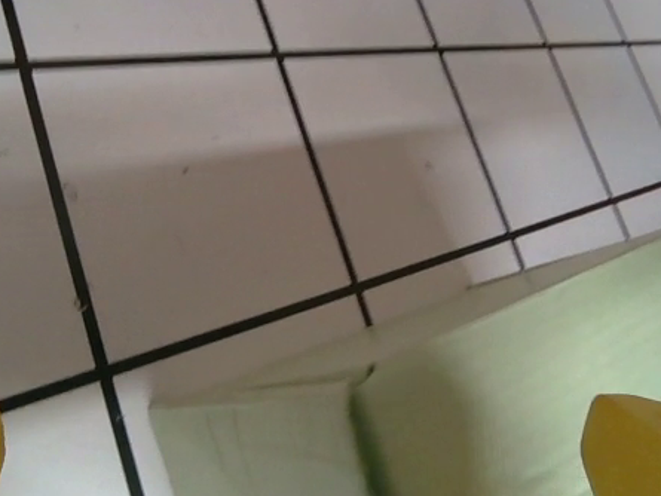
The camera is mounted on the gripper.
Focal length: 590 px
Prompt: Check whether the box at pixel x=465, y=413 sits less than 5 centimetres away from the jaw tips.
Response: yes

